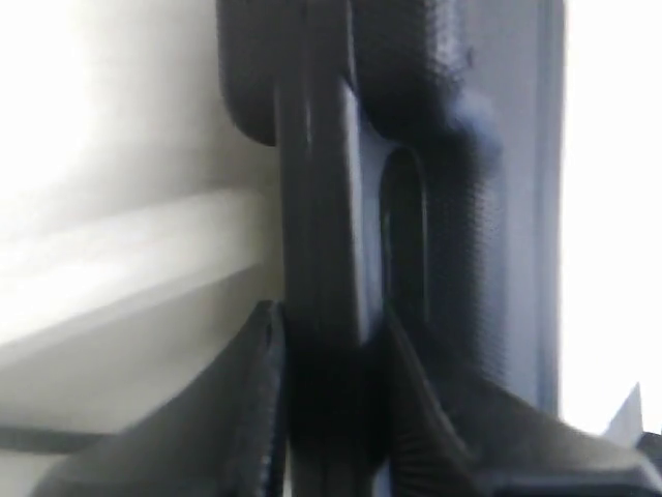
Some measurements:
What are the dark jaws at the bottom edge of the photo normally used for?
They are normally used for holding and moving objects.
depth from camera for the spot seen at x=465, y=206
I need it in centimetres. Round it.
14cm
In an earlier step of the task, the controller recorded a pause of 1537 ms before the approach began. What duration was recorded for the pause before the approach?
1537 ms
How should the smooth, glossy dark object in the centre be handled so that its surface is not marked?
Gently, with light, even pressure.
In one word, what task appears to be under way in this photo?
Grasping
